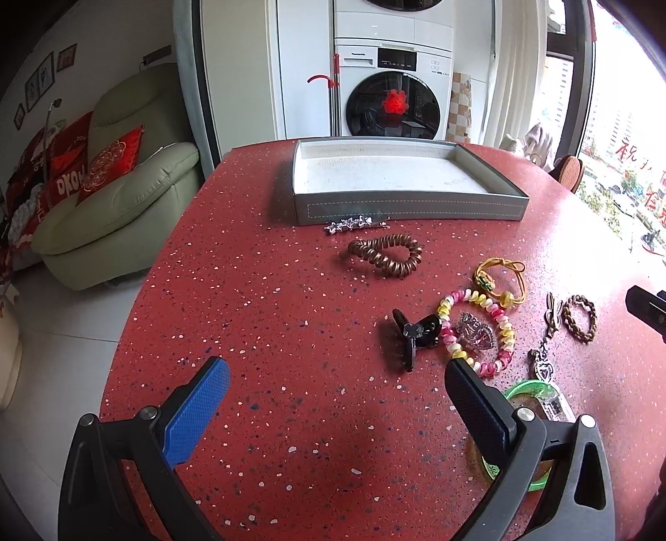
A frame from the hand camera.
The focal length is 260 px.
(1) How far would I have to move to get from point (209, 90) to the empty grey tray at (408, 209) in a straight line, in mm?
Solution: 999 millimeters.
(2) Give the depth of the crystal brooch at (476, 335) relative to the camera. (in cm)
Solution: 15.3 centimeters.
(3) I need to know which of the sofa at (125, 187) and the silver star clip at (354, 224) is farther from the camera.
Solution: The sofa.
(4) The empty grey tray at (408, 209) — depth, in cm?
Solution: 25.2 centimeters.
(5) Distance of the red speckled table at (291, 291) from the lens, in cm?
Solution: 19.7 centimeters.
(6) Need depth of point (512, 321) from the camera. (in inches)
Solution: 6.7 inches.
